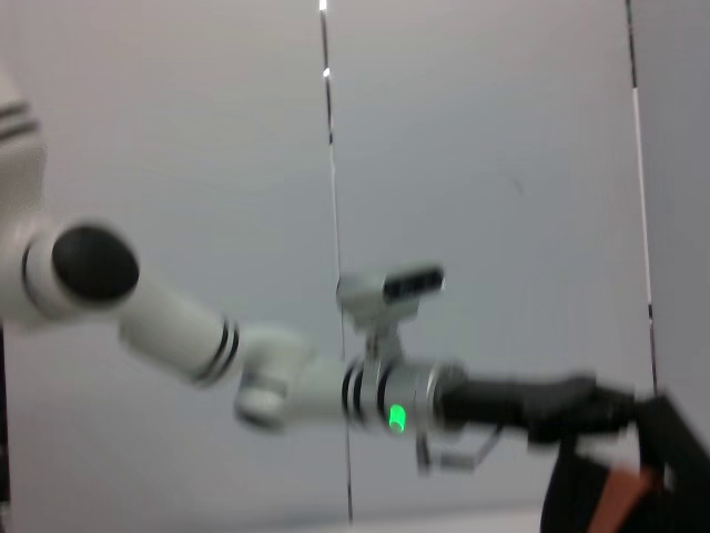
depth from camera for the point at (212, 300)
[a] 42.0 centimeters
[b] 86.3 centimeters
Answer: b
depth from camera for the point at (430, 480)
[a] 51.8 centimeters
[b] 90.0 centimeters
Answer: b
Compute the depth of the point at (375, 218) in camera coordinates.
[a] 367.3 centimeters
[b] 89.3 centimeters
[c] 181.1 centimeters
Answer: b
How far off is the point at (57, 446) from whoever took this picture?
[a] 177.3 centimeters
[b] 82.9 centimeters
Answer: b
What depth does the camera see the point at (303, 511) at?
[a] 135.8 centimeters
[b] 87.4 centimeters
[c] 56.3 centimeters
Answer: b
How far is the point at (124, 215) from the point at (303, 511)?
[a] 94.6 centimeters
[b] 202.9 centimeters
[c] 44.1 centimeters
[d] 435.0 centimeters
Answer: c
Please give distance of the point at (430, 480) from the point at (375, 218).
[a] 51.0 centimeters
[b] 35.7 centimeters
Answer: b
